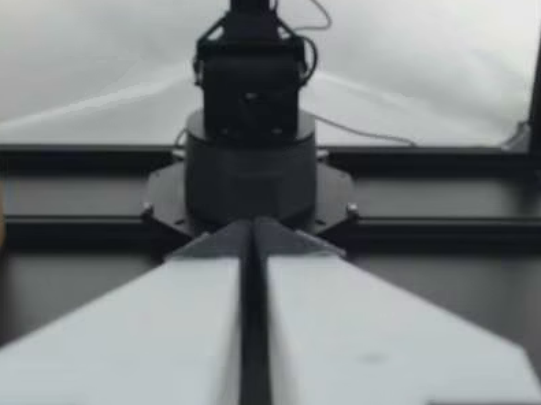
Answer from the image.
<question>Could you estimate how far point (389, 260) is from the camera?</question>
<answer>From the lens, point (389, 260) is about 77.2 centimeters away.</answer>
<question>For this image, determine the depth of point (208, 127).</question>
<answer>The distance between the camera and point (208, 127) comes out to 76.7 centimeters.</answer>
<question>Calculate the distance from point (392, 190) to point (348, 112).</question>
<answer>A string stretched from point (392, 190) to point (348, 112) would measure 19.4 centimeters.</answer>
<question>Estimate the true distance between point (26, 78) and point (30, 49).</question>
<answer>The real-world distance between point (26, 78) and point (30, 49) is approximately 3.5 centimeters.</answer>
<question>Report the depth value at point (418, 248).</question>
<answer>Measured from the camera, point (418, 248) is 79.0 centimeters away.</answer>
